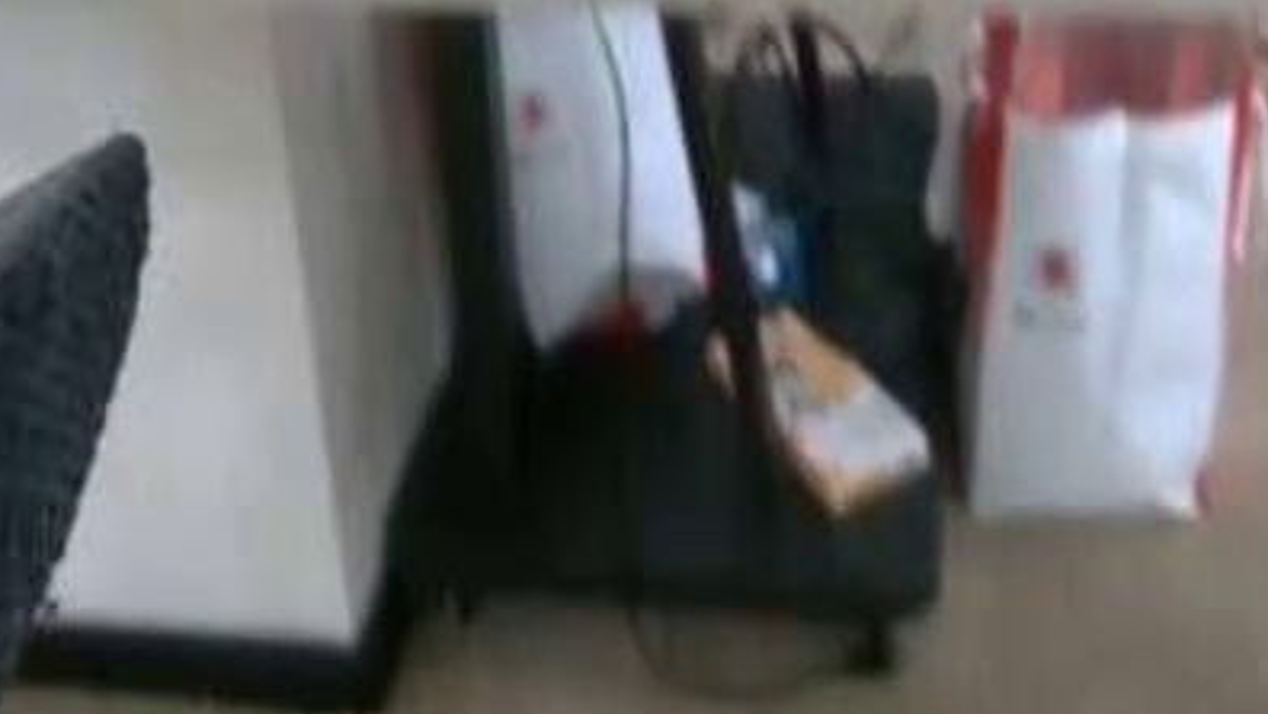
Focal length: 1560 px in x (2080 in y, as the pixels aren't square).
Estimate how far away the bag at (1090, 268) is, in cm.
119.2
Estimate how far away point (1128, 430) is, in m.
1.247
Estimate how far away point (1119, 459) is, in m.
1.256
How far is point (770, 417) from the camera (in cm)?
120.6
